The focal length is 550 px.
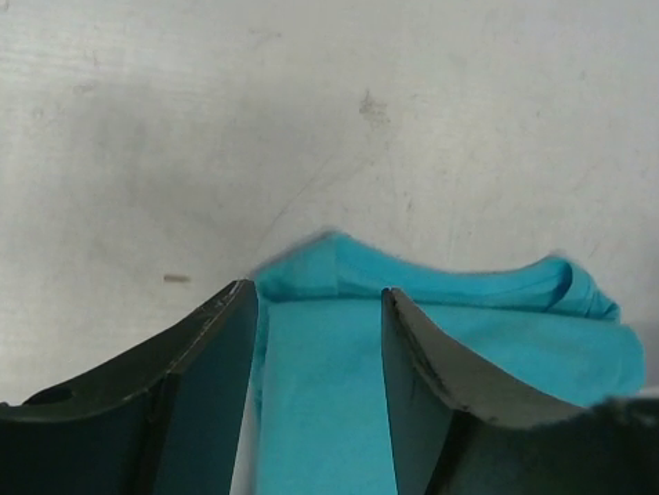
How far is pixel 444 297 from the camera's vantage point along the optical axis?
0.315 metres

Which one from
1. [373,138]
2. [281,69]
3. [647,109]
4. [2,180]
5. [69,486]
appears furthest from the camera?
[647,109]

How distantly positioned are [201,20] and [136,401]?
0.210 meters

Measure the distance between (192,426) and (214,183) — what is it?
0.180m

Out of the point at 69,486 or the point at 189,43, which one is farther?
the point at 189,43

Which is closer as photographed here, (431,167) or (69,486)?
(69,486)

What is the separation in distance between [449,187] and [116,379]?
0.249 meters

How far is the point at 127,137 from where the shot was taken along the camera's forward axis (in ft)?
0.784

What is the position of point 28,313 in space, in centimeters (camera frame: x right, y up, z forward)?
(-13.3, -2.9, 24.0)

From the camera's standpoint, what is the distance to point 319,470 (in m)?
0.285

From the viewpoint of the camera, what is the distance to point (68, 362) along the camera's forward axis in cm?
25.1

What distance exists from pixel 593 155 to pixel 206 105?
0.240 meters

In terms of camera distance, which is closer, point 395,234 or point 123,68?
point 123,68

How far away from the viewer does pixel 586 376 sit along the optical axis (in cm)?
31.0

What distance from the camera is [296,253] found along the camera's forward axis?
278 mm

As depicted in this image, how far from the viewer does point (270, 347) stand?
0.273 m

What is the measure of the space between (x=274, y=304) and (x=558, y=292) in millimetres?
185

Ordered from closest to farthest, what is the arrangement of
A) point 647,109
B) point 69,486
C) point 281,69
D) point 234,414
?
point 69,486 → point 234,414 → point 281,69 → point 647,109

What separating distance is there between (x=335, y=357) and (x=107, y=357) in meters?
0.111

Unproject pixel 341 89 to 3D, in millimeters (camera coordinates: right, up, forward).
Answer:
(6, 79, 270)

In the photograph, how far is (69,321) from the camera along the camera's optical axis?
0.247 m

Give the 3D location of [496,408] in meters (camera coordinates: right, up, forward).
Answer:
(0.021, -0.021, 0.070)

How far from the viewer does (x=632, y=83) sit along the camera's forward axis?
1.107 feet
